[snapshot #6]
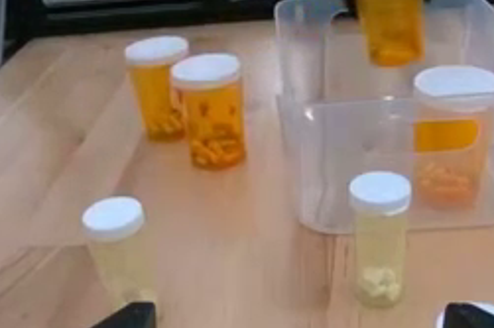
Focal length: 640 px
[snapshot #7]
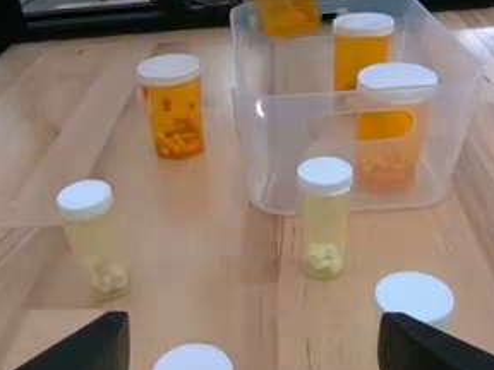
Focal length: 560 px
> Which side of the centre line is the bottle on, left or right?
left
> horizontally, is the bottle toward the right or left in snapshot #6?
right
